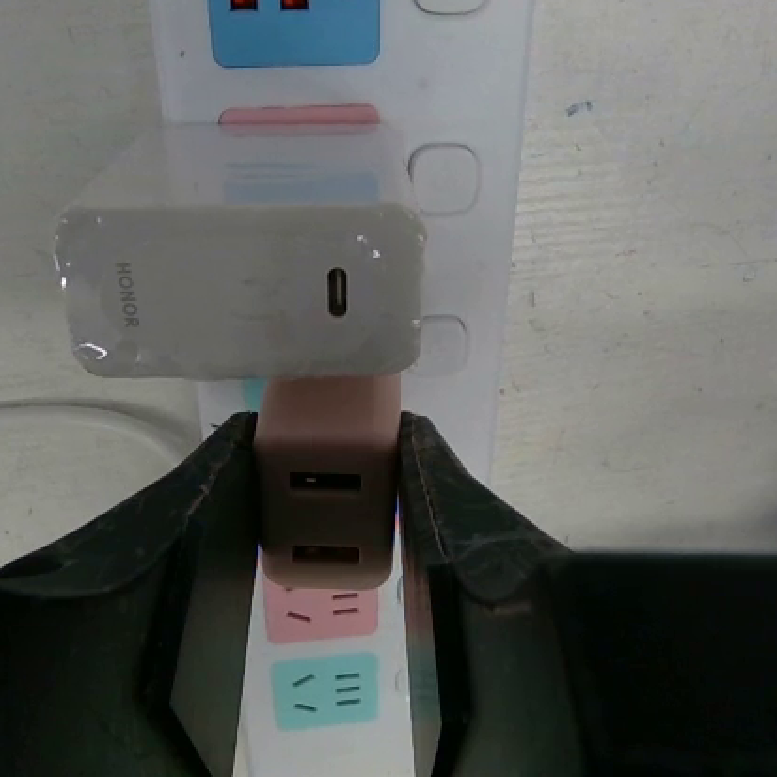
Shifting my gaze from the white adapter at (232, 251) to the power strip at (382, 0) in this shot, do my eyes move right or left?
right
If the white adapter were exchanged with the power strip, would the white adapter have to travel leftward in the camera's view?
no
